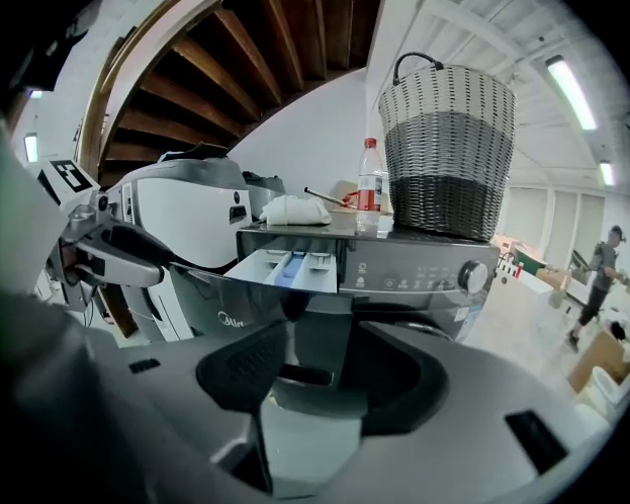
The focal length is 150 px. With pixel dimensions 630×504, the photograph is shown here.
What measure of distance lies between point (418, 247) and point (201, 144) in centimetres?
75.5

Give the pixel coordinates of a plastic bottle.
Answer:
(369, 184)

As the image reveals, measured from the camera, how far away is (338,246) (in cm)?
24.5

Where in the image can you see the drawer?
[282,266]

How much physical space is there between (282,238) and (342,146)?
1639 mm

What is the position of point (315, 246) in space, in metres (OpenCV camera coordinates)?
(0.000, -0.010, 0.261)

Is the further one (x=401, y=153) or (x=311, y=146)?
(x=311, y=146)

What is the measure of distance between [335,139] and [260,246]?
5.450ft

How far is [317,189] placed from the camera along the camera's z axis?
160.4 cm

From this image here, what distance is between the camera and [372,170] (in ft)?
1.10

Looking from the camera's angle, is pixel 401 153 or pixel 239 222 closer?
pixel 401 153

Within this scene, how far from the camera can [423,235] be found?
0.28 meters

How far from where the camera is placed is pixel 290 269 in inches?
7.88

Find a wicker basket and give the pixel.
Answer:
(447, 145)

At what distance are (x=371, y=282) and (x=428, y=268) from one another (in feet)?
0.36

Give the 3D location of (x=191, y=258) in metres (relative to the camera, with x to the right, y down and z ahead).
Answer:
(-0.410, 0.023, 0.427)

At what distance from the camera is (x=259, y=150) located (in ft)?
4.71

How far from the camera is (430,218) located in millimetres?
309

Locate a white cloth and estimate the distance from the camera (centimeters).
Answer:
(293, 208), 30.7 centimeters

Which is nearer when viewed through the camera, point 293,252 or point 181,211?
point 293,252

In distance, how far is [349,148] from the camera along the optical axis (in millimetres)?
1429
